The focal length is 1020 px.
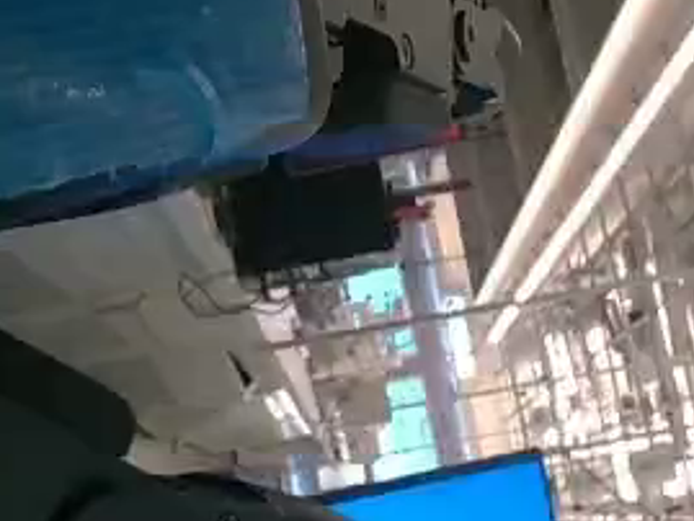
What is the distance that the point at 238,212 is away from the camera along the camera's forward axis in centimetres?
201.1

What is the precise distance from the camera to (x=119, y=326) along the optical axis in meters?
2.351

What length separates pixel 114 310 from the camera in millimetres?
2231

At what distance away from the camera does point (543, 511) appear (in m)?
1.276

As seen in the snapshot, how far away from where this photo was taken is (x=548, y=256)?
5.904 meters

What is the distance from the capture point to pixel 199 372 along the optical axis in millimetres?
2819

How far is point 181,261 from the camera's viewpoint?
195.4cm
